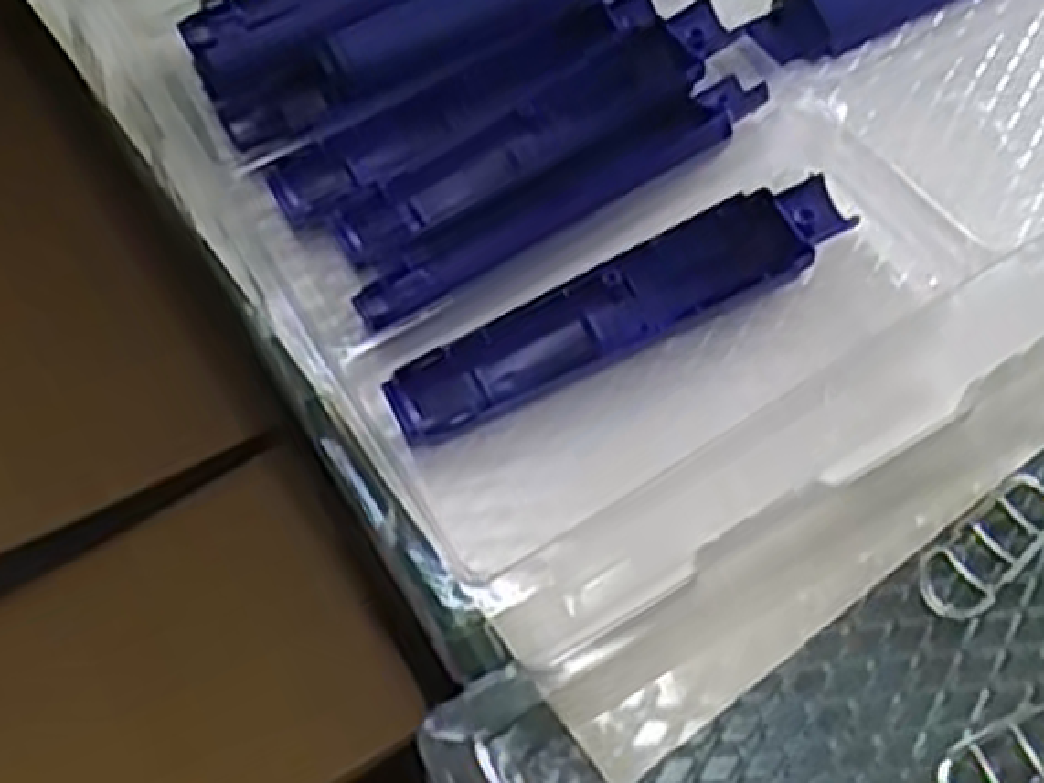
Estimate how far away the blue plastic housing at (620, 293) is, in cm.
47.5
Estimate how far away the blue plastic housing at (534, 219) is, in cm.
50.4
